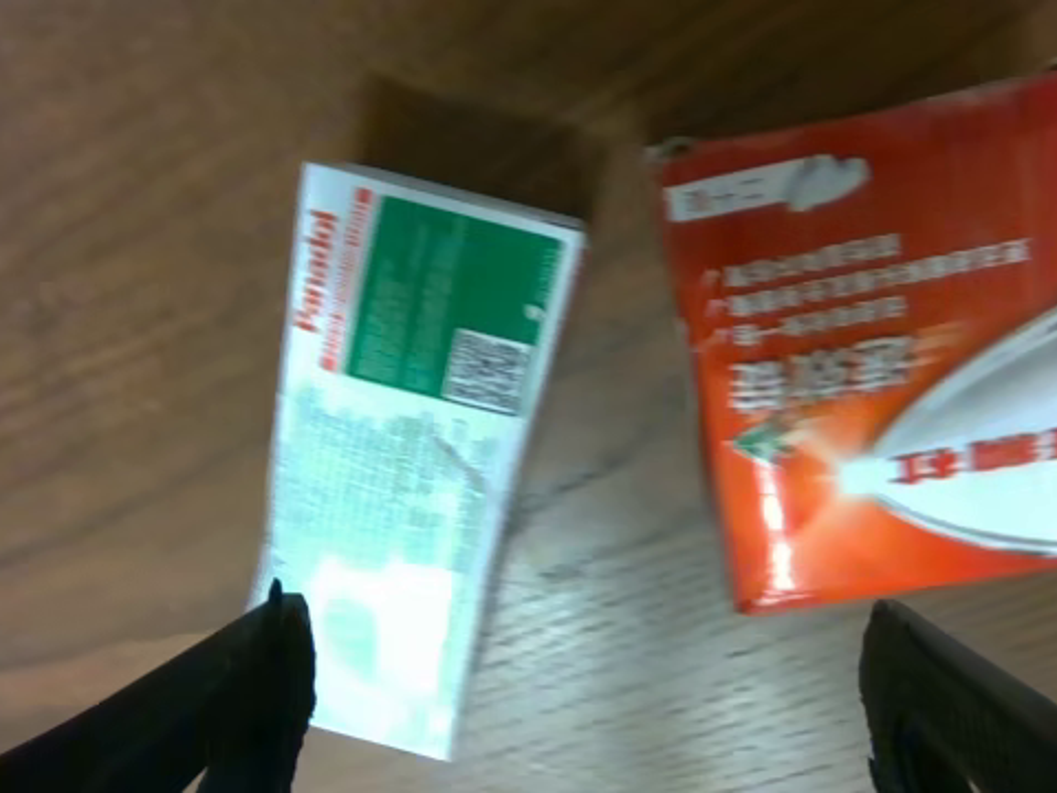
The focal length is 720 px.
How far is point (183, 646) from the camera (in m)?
0.19
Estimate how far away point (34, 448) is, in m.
0.18
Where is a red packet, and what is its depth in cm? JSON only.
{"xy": [888, 234], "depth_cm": 11.1}
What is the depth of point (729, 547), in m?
0.13
